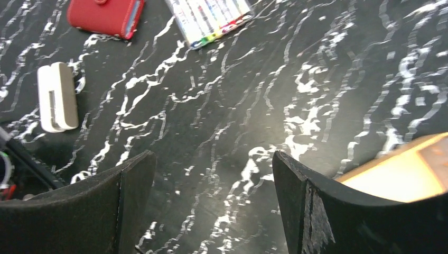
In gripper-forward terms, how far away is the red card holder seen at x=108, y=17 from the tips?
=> about 27.3 centimeters
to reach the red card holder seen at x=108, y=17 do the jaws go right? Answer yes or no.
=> no
